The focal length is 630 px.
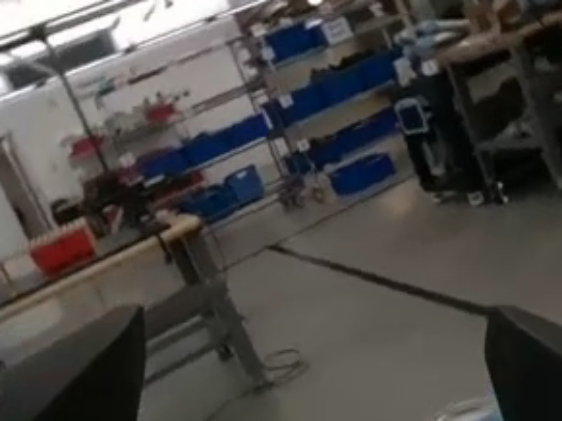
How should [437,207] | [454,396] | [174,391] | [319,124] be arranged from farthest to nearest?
1. [319,124]
2. [437,207]
3. [174,391]
4. [454,396]

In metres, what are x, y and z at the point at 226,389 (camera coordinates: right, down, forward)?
(-0.239, 0.789, 2.739)

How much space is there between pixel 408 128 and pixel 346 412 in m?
2.417

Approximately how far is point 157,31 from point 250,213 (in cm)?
156.7

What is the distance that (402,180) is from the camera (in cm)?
512.1

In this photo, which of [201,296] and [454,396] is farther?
[201,296]

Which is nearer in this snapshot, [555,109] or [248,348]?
[248,348]

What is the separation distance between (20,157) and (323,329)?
2549mm

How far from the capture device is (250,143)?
4.982 metres

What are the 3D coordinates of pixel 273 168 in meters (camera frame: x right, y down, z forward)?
(-0.063, -0.330, 5.022)

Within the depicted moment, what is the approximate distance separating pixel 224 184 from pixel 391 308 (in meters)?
2.333

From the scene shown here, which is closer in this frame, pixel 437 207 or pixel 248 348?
pixel 248 348

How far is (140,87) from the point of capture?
15.594 ft

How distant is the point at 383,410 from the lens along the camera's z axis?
7.047 feet

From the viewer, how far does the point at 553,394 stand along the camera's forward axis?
0.087m

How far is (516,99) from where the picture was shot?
12.123ft

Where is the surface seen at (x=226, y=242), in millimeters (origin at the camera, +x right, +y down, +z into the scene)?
(-427, 253, 4933)

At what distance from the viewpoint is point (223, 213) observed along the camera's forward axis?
194.71 inches

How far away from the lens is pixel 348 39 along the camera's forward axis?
16.535 feet

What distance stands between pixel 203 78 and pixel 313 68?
88.2 cm

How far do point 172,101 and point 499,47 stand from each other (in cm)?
248.8

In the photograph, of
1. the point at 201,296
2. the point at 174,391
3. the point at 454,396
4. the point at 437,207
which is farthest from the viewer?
the point at 437,207

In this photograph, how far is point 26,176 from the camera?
424.6 cm
